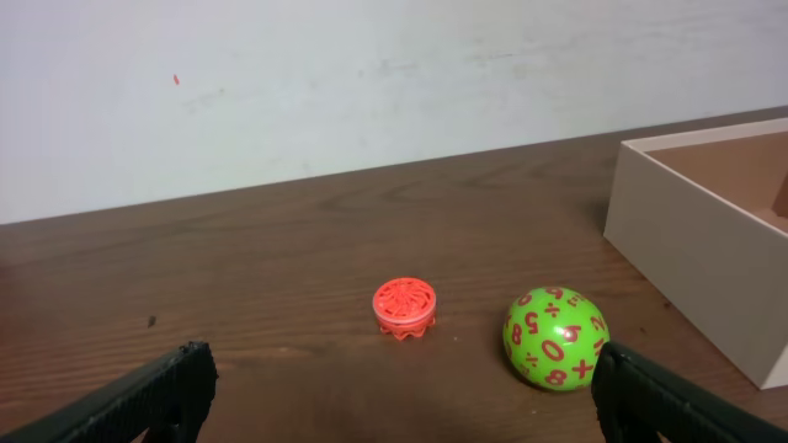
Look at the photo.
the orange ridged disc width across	4.9 cm
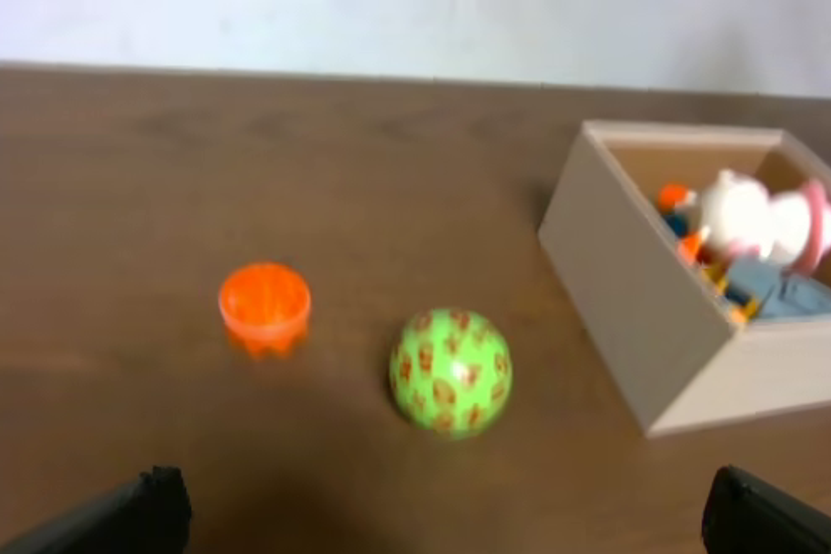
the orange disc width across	5.0 cm
